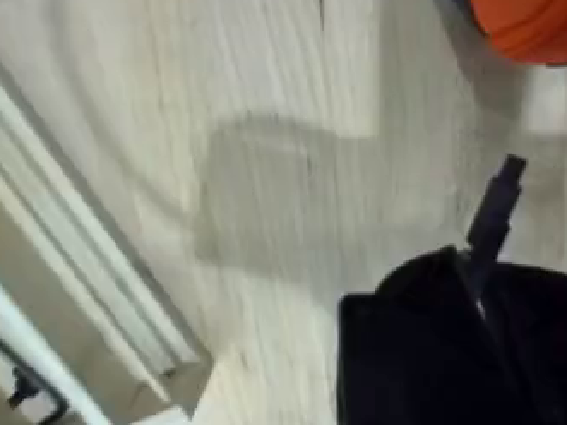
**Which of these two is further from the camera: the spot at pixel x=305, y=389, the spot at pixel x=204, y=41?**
the spot at pixel x=305, y=389

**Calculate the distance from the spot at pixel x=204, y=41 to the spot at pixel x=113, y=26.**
37 mm

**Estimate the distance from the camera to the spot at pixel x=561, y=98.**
238 mm

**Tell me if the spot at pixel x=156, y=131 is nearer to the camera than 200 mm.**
no

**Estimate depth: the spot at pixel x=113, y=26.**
256 mm

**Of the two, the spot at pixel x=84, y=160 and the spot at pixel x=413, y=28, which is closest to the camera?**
the spot at pixel x=413, y=28

